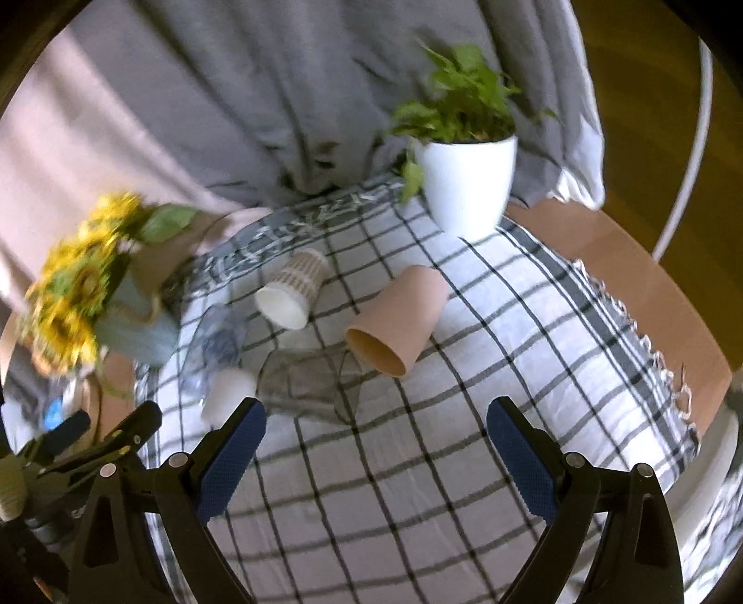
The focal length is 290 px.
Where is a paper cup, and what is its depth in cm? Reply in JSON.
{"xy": [292, 287], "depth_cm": 31.8}
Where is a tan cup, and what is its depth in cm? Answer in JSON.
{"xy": [394, 319], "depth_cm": 25.9}
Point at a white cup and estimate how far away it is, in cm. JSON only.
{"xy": [227, 394], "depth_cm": 25.6}
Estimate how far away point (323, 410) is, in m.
0.241
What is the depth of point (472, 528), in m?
0.193
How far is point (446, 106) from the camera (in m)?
0.254
